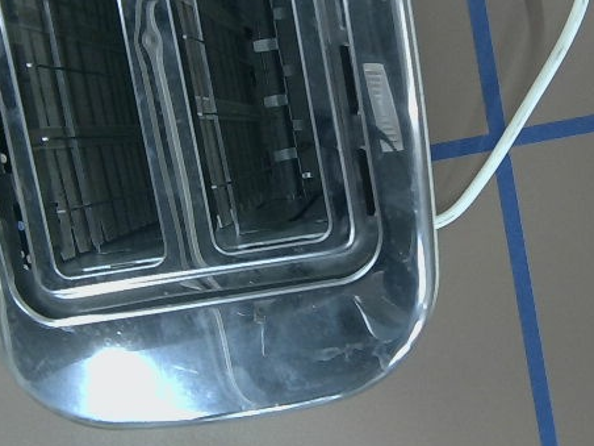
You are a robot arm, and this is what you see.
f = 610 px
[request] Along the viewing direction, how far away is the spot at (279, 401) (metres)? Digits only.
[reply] 0.20
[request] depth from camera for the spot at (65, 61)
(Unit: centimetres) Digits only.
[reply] 24
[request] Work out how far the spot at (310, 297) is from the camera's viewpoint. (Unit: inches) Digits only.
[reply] 8
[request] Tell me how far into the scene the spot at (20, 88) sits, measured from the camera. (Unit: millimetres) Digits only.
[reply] 209
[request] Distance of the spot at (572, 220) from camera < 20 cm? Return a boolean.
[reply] false
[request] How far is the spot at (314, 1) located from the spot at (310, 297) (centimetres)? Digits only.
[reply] 9
